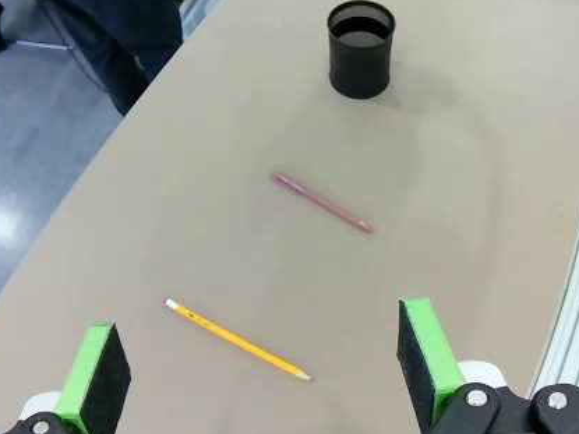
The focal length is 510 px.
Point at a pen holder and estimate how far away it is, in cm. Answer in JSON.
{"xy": [360, 25], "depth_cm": 62.1}
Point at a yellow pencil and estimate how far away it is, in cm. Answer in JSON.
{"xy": [172, 304], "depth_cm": 54.9}
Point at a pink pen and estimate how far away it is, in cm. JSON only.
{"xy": [289, 183], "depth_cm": 60.3}
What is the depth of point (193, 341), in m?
0.531
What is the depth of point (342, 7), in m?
0.604
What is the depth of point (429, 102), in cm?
63.3
